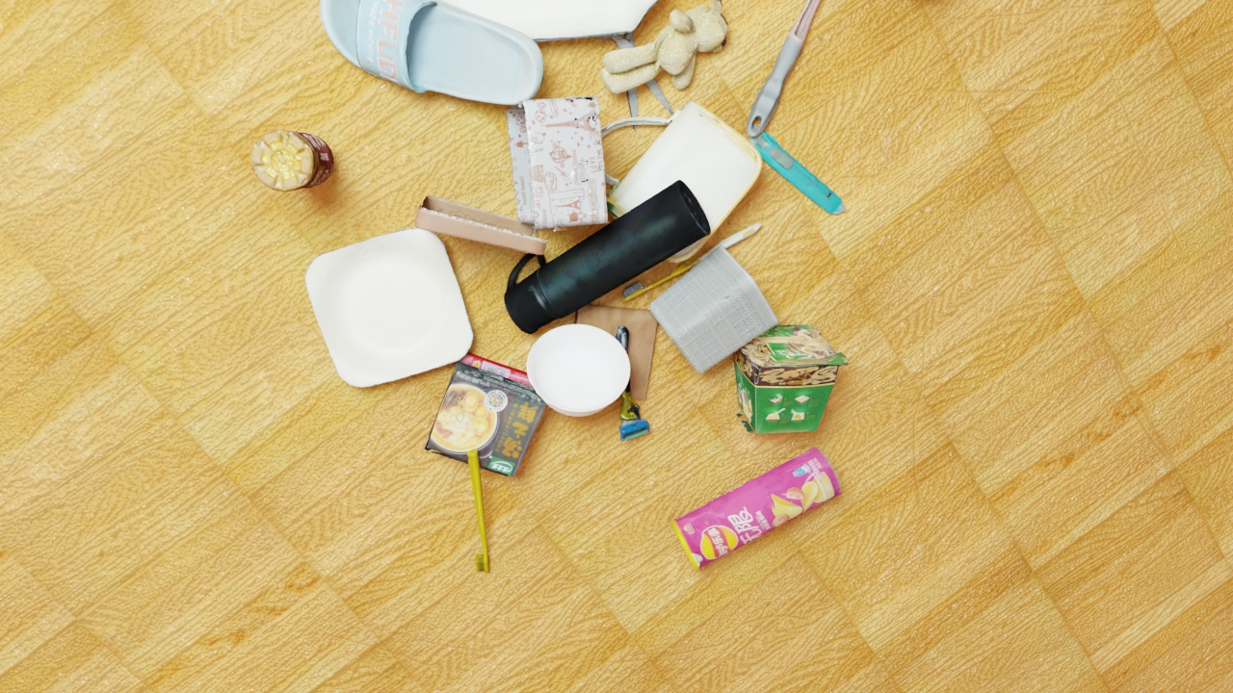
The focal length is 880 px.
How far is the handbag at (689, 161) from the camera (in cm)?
102.7
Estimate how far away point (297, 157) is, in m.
0.88
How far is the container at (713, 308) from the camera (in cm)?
104.1
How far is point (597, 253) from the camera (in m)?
0.96
